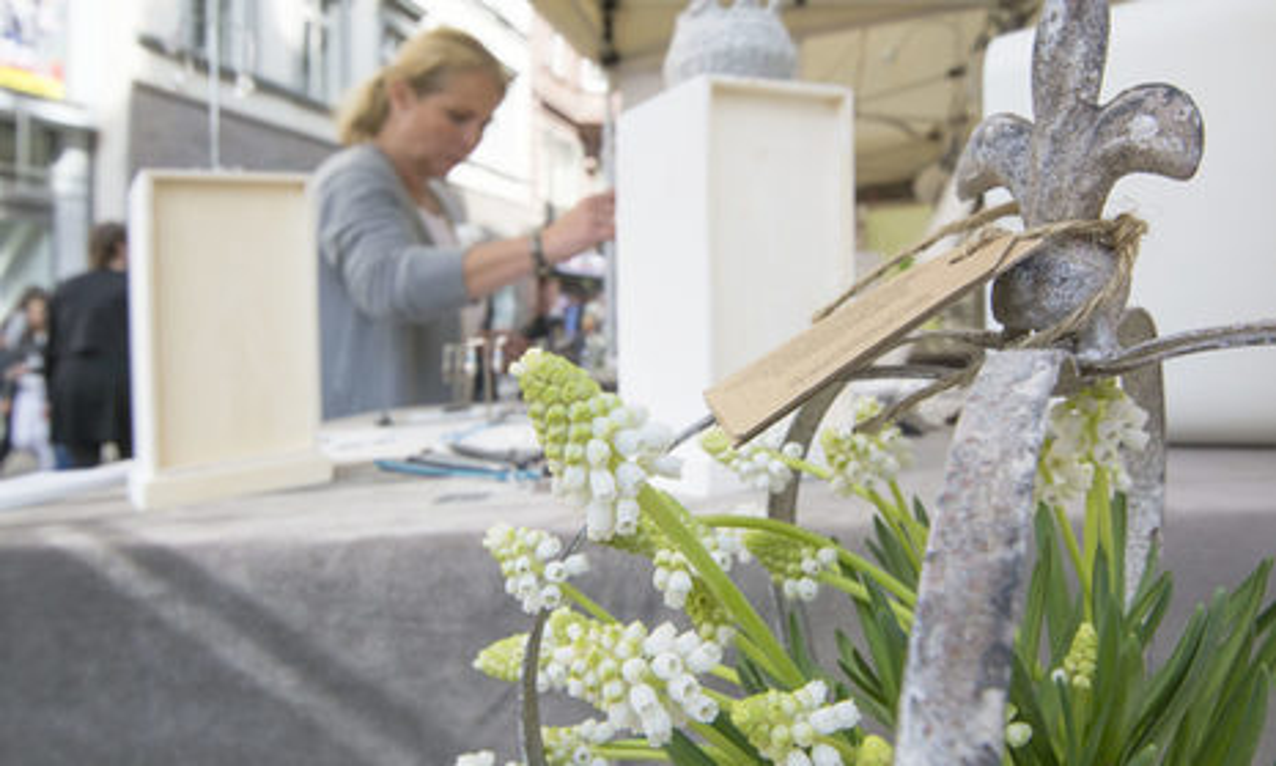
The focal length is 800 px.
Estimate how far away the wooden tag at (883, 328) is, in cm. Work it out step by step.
Edges: (715, 423), (1012, 235)
True size ≈ 7.4 cm
Size in pixels = √((1012 - 715)² + (423 - 235)²) = 352 px
Depth = focal length × true size / size in pixels = 800 × 7.4 / 352 = 16.8 cm
